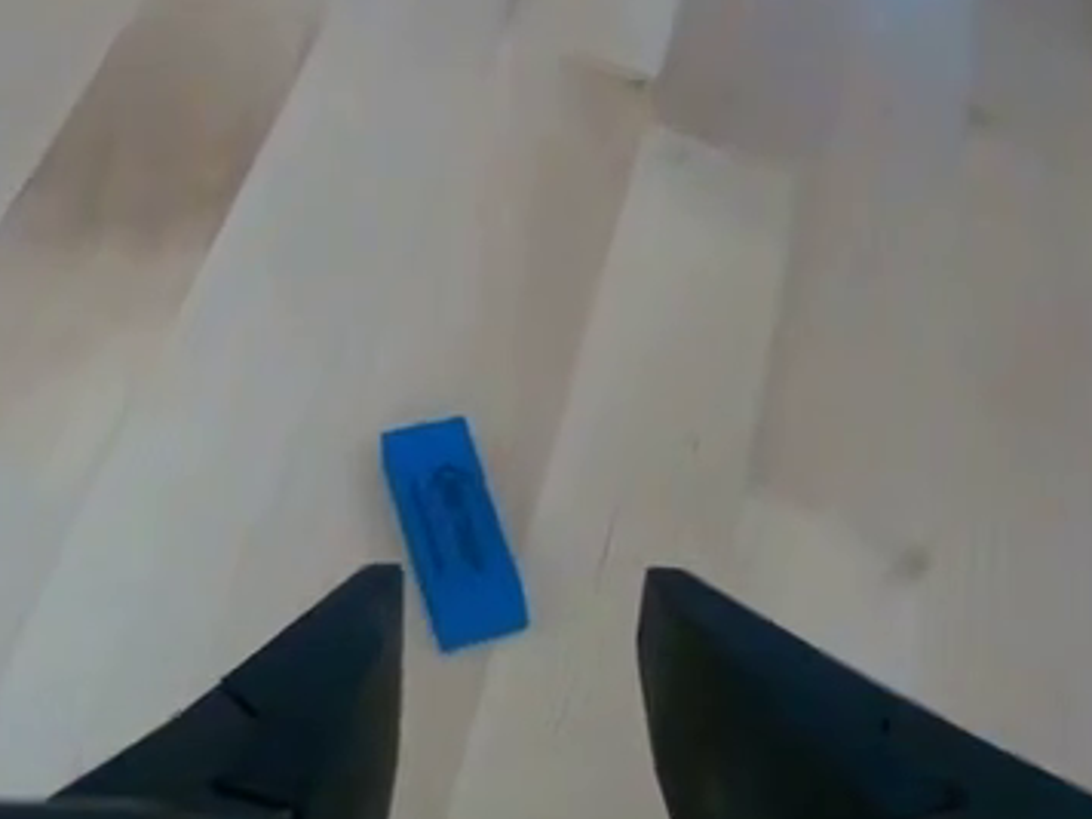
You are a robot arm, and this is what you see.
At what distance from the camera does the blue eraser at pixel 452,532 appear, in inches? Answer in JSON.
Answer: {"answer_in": 8.5}
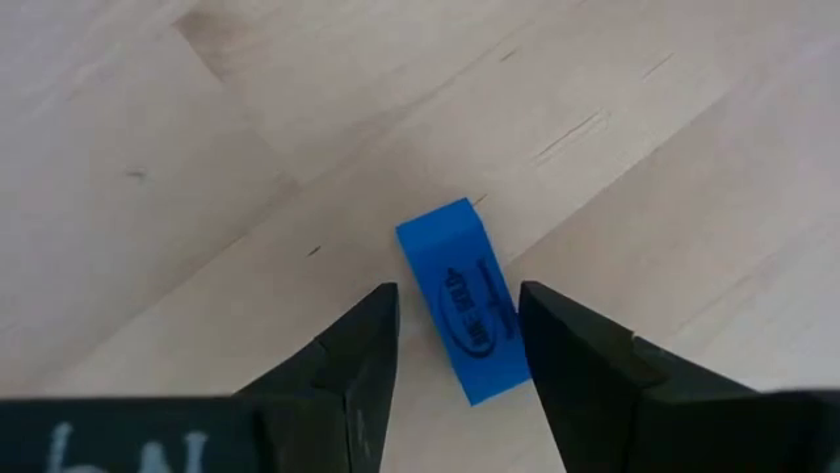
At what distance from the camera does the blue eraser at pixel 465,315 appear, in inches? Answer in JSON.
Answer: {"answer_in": 4.1}
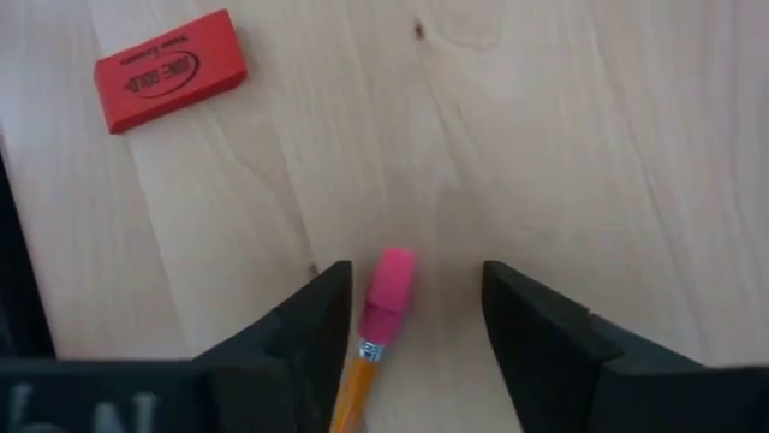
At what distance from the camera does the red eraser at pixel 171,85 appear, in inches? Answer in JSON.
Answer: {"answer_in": 4.4}
